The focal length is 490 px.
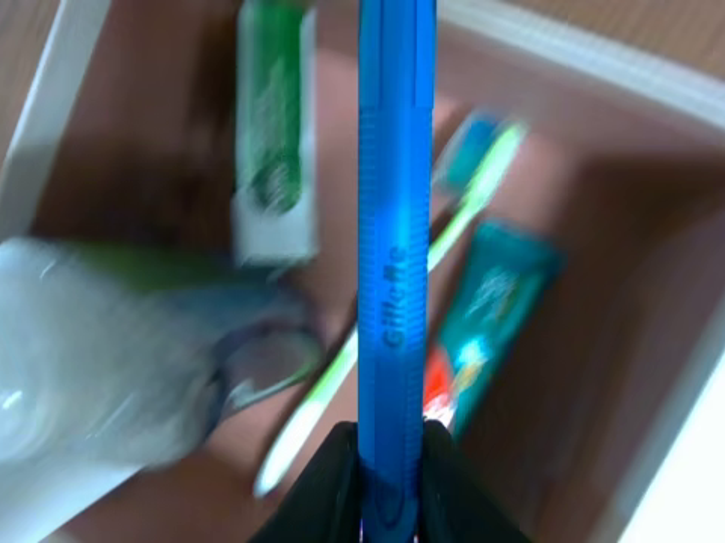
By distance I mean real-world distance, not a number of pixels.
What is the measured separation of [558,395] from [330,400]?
0.309ft

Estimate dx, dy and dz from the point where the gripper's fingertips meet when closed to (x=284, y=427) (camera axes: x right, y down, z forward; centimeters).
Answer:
(-3.7, 3.6, 12.6)

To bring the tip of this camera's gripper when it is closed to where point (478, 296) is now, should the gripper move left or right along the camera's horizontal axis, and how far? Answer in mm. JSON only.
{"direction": "right", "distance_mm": 42}

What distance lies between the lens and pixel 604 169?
0.583ft

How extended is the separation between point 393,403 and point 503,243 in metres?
0.128

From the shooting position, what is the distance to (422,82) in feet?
0.207

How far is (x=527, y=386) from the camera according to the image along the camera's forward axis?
0.193 metres

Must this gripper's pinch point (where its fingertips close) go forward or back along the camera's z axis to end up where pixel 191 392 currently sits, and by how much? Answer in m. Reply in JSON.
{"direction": "forward", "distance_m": 0.029}

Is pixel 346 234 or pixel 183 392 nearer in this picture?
pixel 183 392

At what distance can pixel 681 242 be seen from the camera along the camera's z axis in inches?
6.11

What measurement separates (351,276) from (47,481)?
12.3 centimetres

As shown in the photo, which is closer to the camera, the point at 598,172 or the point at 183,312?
the point at 183,312

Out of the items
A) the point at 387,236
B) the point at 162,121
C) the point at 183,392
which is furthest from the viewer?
the point at 162,121

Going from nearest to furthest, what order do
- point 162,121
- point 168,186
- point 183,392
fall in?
1. point 183,392
2. point 162,121
3. point 168,186

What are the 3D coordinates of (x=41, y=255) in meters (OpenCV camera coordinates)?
(-0.081, -0.004, 0.126)

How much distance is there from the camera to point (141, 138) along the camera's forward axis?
0.572 feet

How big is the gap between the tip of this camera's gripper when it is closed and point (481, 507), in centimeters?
3.5

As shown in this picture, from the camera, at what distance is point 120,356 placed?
11.5 cm

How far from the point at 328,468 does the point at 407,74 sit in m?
0.057

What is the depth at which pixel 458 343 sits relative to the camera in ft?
0.605

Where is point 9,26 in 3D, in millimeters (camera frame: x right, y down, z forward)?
(-183, -127, 258)

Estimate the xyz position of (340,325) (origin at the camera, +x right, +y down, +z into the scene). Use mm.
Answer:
(-9, 23, 212)

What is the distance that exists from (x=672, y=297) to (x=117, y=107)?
181 mm

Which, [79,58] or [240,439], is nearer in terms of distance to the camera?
[79,58]

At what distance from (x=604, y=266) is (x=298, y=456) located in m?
0.152

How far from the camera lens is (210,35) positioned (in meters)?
0.176

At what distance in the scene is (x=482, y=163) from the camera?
188 millimetres
